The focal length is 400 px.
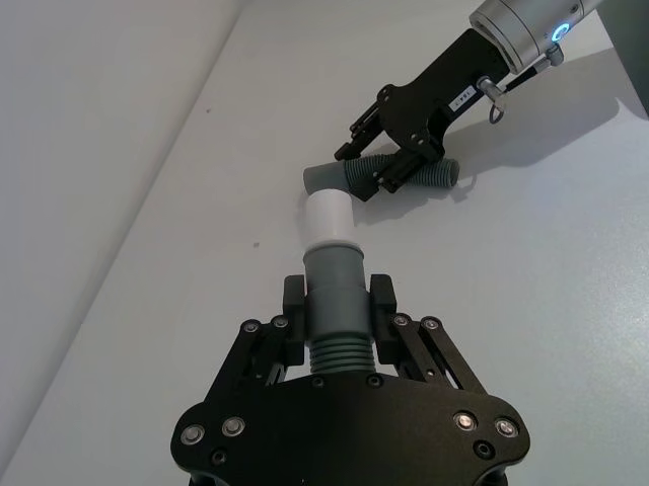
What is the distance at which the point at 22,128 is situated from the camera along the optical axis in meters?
0.305

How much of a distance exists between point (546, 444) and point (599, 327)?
0.077 m

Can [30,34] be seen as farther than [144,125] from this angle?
No

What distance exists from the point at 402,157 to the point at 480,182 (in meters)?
0.069

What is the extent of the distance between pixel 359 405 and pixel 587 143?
0.301 metres

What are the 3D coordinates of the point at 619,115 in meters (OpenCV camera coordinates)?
(0.234, -0.102, 0.313)

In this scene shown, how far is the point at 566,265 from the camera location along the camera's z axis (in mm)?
257

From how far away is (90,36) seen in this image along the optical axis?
0.367 meters

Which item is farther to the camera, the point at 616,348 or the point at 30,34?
the point at 30,34

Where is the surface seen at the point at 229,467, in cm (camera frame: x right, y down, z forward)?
(-2.3, 5.5, 9.7)

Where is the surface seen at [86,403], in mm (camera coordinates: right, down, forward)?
(-167, 112, 278)

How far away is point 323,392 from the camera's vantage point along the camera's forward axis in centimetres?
11.8

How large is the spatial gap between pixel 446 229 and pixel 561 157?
108mm

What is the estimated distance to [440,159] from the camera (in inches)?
11.83

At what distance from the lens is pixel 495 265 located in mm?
270

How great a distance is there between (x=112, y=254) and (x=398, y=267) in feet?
0.896

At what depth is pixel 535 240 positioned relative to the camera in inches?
10.72

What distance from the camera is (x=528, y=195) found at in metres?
0.293

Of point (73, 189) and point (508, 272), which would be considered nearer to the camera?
point (508, 272)

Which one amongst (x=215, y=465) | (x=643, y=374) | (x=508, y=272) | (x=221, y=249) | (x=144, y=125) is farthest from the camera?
(x=144, y=125)

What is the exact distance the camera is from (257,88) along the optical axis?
1.526 feet

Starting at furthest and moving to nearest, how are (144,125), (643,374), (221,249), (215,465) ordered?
1. (144,125)
2. (221,249)
3. (643,374)
4. (215,465)
